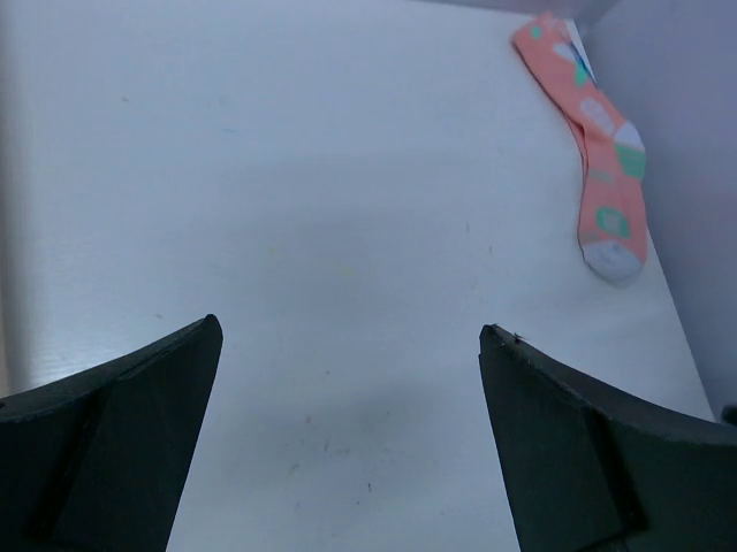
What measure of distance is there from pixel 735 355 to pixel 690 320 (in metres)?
0.063

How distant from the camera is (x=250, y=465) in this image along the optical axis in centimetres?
35.5

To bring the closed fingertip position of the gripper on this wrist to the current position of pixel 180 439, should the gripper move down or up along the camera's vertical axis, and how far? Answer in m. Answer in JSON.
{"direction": "down", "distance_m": 0.025}

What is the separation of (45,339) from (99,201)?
11.4 cm

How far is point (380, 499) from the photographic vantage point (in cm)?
38.6

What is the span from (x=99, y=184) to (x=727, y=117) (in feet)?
2.222

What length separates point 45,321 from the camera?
328 millimetres

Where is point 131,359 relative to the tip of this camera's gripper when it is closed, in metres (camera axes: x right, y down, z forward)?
(-0.050, 0.001, -0.043)

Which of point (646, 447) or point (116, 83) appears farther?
point (116, 83)

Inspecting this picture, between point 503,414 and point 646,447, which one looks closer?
point 646,447

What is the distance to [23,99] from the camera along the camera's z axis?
1.176ft

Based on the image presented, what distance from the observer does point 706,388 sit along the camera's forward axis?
1.922ft

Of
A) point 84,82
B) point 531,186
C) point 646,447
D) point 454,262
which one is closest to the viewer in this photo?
point 646,447

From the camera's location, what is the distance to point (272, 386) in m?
0.376

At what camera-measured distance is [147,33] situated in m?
0.410

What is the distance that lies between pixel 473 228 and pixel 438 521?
29.2 centimetres

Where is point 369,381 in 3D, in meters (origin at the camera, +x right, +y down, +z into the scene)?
(0.002, 0.092, 0.407)

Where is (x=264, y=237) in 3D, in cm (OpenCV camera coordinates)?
(-9.2, -3.7, 40.4)

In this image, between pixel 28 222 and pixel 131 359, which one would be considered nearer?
pixel 131 359

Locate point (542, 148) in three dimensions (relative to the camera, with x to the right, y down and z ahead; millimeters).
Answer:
(219, -162, 558)

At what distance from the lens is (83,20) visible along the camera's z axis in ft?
1.283

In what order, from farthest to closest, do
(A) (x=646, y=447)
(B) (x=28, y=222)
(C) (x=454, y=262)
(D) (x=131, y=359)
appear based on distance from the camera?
1. (C) (x=454, y=262)
2. (B) (x=28, y=222)
3. (D) (x=131, y=359)
4. (A) (x=646, y=447)

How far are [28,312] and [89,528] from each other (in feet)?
1.026

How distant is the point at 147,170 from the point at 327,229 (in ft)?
0.534

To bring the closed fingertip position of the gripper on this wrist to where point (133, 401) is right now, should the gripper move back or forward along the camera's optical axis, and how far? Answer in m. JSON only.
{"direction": "back", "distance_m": 0.054}

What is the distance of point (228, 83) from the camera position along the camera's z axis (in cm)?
42.7

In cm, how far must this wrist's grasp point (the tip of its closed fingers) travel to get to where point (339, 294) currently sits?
26.8
